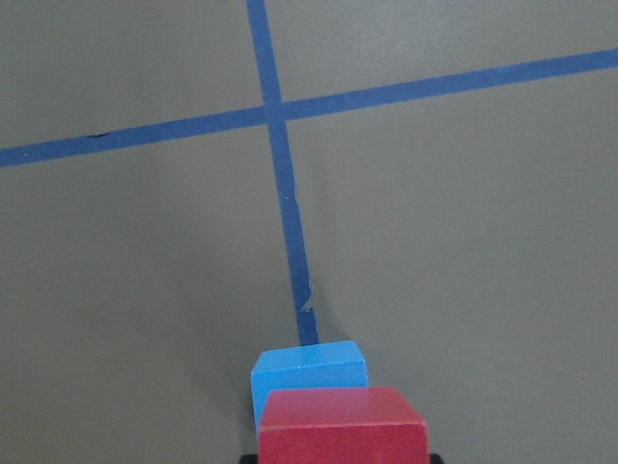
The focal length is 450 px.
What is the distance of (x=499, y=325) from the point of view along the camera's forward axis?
0.235m

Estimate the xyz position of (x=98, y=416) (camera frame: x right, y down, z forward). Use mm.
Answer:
(-111, 96, 235)

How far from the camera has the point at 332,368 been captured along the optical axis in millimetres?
188

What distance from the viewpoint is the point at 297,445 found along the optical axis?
0.139 m

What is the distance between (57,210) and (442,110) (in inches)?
8.45

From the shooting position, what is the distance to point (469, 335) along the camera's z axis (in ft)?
0.770

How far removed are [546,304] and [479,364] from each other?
0.155 ft

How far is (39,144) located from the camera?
0.800 feet

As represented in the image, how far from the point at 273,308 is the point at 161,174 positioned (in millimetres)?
94

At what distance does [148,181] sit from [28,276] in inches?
3.23

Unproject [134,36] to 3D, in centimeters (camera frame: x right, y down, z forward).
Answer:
(-9.6, -10.9, 24.6)

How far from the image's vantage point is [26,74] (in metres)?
0.246

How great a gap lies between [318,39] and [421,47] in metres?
0.056

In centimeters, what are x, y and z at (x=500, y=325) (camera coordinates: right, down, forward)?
(10.0, 4.8, 23.5)

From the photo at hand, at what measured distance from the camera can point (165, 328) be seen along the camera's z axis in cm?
23.7

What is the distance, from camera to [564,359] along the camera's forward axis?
0.765 feet

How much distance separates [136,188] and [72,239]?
43 millimetres

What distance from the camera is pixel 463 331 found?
0.235 m
